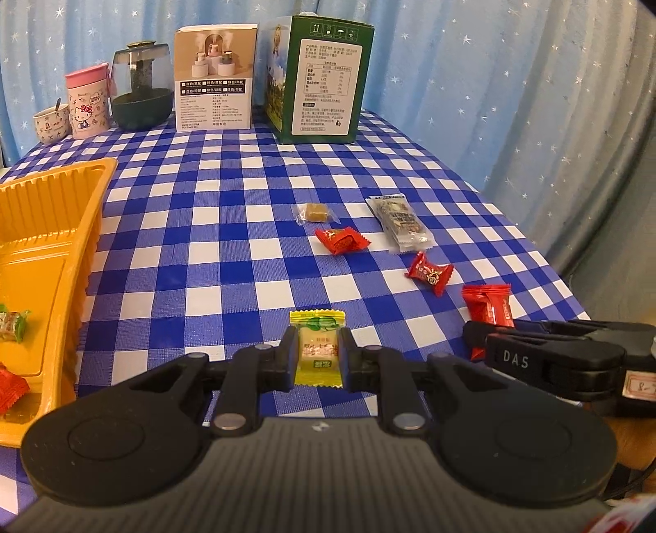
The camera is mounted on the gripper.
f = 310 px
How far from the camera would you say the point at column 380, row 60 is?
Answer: 65.4 centimeters
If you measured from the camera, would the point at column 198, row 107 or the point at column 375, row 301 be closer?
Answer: the point at column 375, row 301
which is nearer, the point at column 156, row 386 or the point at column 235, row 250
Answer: the point at column 156, row 386
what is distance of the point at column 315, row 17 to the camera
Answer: 31.9 centimeters
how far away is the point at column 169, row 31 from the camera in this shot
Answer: 54.4 centimeters
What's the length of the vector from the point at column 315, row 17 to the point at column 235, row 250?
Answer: 33.1 centimeters
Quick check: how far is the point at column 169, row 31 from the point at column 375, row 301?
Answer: 80.3 centimeters
